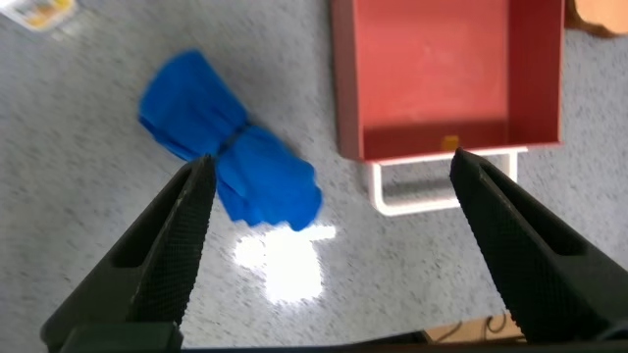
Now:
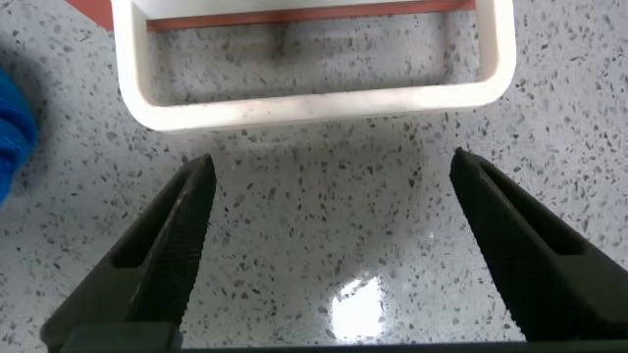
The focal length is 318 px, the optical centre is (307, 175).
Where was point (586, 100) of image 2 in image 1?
[535, 163]
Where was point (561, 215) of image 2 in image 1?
hidden
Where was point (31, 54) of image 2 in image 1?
[293, 142]
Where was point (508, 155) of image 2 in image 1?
hidden
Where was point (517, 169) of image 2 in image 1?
hidden
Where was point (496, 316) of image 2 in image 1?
hidden
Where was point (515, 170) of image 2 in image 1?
hidden
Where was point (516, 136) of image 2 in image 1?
hidden
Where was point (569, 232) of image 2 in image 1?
on the gripper
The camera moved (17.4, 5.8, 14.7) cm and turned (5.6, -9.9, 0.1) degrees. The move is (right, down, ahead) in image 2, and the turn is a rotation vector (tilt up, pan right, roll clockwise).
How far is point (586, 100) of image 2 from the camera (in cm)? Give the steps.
In image 1: (535, 163)
Lens distortion: small
With the camera's turn undone = (535, 163) rotated by (-5.6, 9.9, -0.1) degrees = (631, 194)
Disparity in y = 194 − 100 = 94 px
Pixels from centre = 194 − 175 = 19 px
Depth = (focal length × move down − pixels from centre × move ahead) / disparity = (318 × 5.8 − 19 × 14.7) / 94 = (1844.4 − 279.3) / 94 = 1565.1 / 94 = 16.6 cm
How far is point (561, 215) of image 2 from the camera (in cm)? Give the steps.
In image 1: hidden, so can't triangulate
Depth by eye ≈ 16.1 cm
